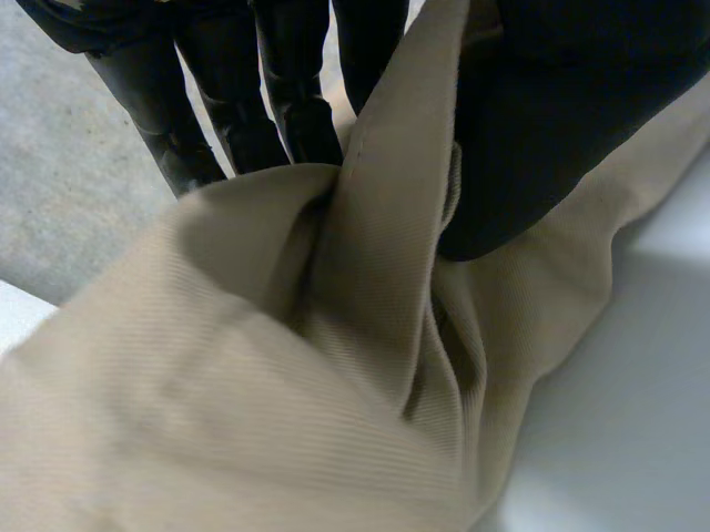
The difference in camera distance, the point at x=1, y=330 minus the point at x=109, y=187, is -6 centimetres.
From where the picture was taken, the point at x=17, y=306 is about 42 centimetres away.
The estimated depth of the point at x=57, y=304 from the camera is 45 centimetres.
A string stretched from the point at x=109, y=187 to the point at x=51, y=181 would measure 5 centimetres.
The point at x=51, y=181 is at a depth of 43 centimetres.
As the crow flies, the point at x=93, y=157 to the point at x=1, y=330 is 18 centimetres.
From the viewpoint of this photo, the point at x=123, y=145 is 44 centimetres away.
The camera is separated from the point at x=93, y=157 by 44 centimetres.
